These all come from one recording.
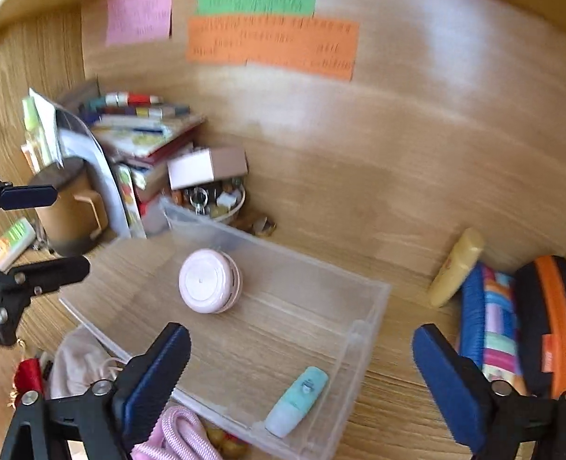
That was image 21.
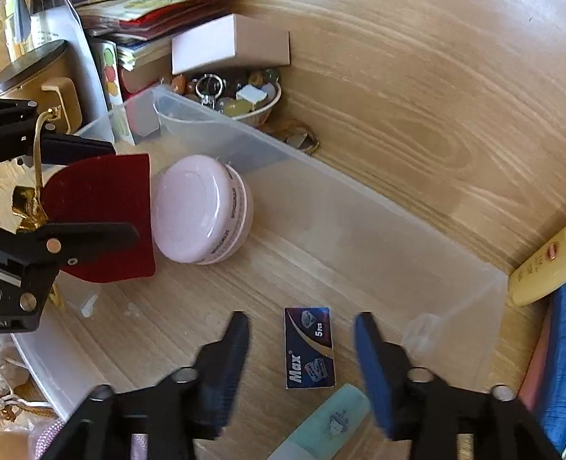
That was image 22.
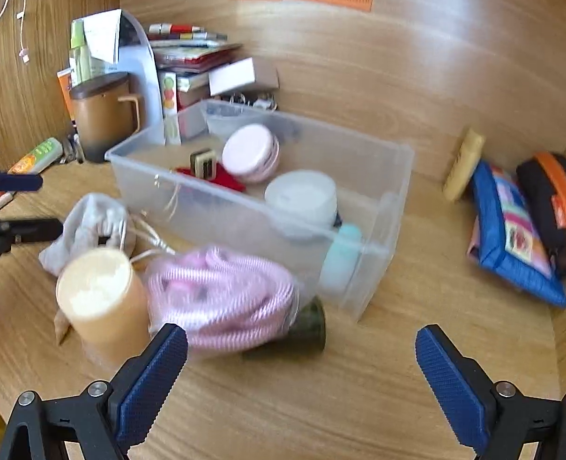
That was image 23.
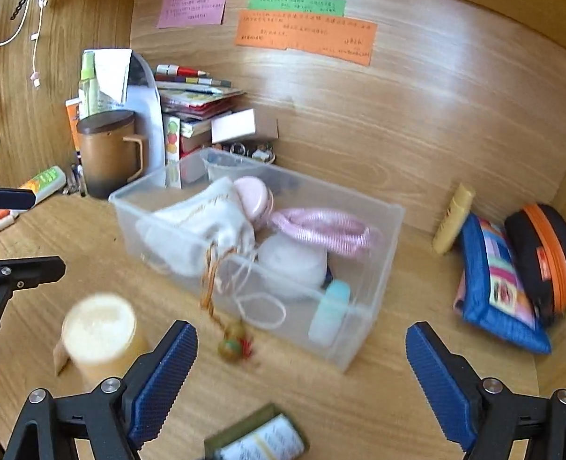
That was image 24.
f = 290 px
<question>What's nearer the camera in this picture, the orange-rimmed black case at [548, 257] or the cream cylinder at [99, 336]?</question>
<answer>cream cylinder</answer>
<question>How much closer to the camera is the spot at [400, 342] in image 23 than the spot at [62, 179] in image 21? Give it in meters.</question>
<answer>0.076</answer>
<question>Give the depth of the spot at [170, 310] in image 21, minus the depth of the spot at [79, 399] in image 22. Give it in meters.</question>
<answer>0.167</answer>
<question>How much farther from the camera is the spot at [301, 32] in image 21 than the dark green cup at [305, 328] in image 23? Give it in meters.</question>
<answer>0.080</answer>
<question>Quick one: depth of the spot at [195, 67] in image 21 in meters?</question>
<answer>0.316</answer>
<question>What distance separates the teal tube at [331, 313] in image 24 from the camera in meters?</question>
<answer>0.181</answer>
